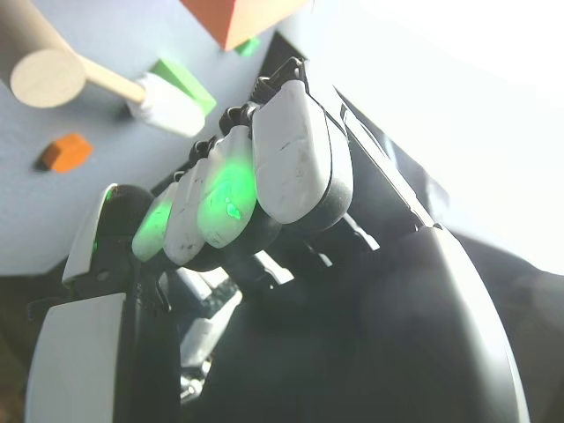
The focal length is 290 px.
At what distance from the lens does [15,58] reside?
0.452 feet
